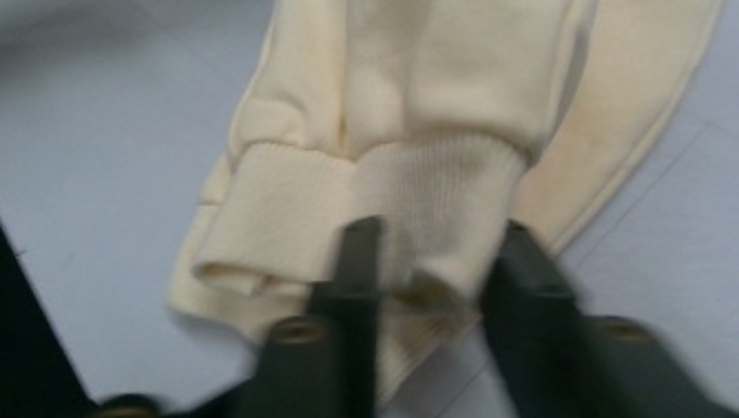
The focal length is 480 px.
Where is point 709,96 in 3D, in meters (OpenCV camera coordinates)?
(0.117, -0.039, 0.161)

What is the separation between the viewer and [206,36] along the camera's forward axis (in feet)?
0.799

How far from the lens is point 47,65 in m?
0.260

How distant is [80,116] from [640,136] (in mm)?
238

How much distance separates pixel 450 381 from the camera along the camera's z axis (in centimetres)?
13.3

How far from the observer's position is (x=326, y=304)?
76mm

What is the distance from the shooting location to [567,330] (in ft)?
0.231

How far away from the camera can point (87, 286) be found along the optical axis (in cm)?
17.6

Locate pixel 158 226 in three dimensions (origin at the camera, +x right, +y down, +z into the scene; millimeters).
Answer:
(-80, 7, 184)

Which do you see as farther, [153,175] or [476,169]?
[153,175]

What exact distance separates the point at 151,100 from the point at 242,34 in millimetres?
54

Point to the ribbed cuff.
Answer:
(417, 195)

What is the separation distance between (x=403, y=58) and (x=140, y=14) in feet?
0.675

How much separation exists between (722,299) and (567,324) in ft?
0.283

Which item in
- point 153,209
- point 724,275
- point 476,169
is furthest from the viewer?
point 153,209

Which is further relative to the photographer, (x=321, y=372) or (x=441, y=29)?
(x=441, y=29)

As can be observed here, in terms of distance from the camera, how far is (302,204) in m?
0.134

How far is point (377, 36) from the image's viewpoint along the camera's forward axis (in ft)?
0.437
